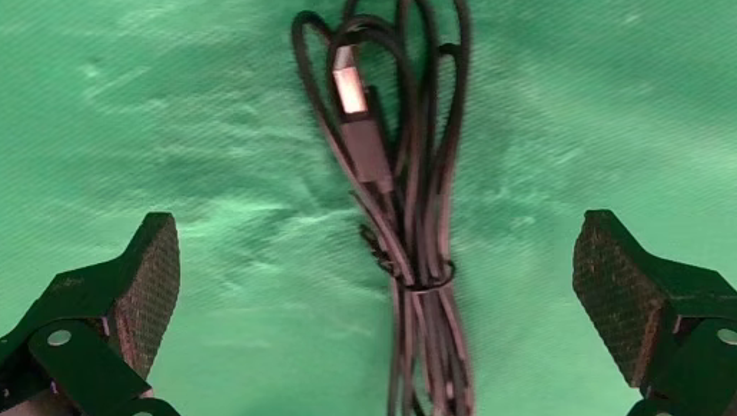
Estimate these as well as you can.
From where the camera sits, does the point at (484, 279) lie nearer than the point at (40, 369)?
nope

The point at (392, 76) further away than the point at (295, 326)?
nope

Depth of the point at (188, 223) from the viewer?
17.5 cm

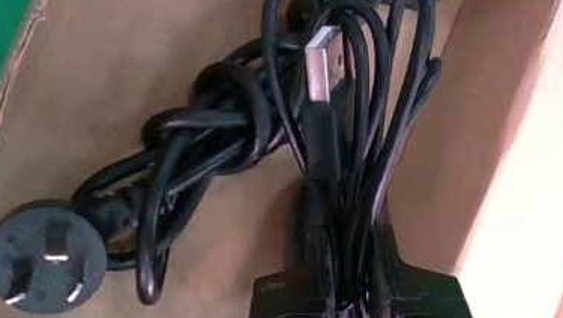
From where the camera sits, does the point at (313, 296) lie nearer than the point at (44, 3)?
yep

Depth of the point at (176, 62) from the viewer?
25.4 cm

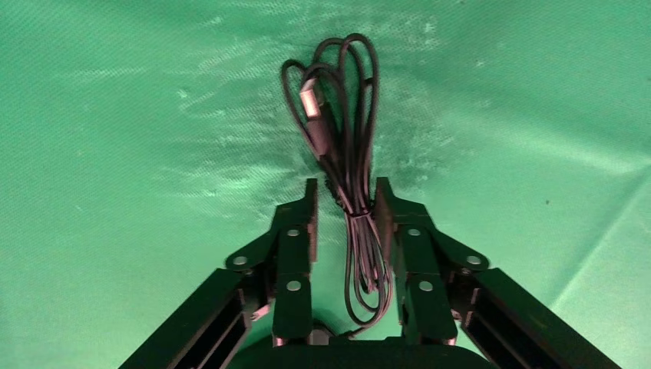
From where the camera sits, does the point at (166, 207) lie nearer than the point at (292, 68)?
nope

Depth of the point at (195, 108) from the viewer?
15.7 cm

